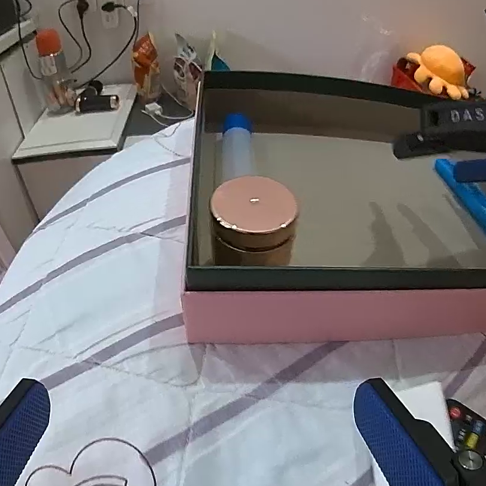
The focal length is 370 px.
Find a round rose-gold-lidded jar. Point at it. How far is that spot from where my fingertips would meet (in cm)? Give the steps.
Where the fingertips would meet: at (198, 371), depth ≈ 13.1 cm
Round rose-gold-lidded jar: at (252, 209), depth ≈ 17.8 cm
Forward = object depth - fingertip depth = 17.8 - 13.1 = 4.7 cm
Right of the fingertips ≈ 2.7 cm
Down from the fingertips ≈ -6.7 cm
Total distance = √(forward² + right² + down²) = √(4.7² + 2.7² + (-6.7)²) = 8.6 cm
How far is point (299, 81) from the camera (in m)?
0.29
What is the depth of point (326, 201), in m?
0.26
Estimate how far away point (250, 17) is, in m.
0.88
